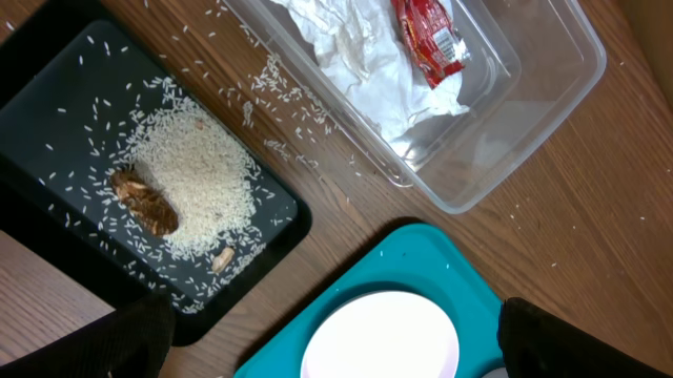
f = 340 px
In this image, how far are the gripper's fingertips from the red wrapper? Tell me briefly.

Roughly 30.0 cm.

For alignment with the black tray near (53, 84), would you move the gripper left or right? Tell me briefly.

Left, that's it.

how much sideways and how much vertical for the gripper to target the white bowl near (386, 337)
Answer in a sentence.

Go 5.6 cm right and 25.6 cm down.

Given the gripper's current pointing direction, how far ahead of the fingertips is the white bowl? Tell me briefly.

21.0 cm in the pointing direction.

What up/down adjustment of the end effector, in its own frame, centers it on the black tray? Answer in a sentence.

Move 2.7 cm up.

Could you estimate how far the black tray is from the camera? Tell me briefly.

Maybe 28.6 cm.

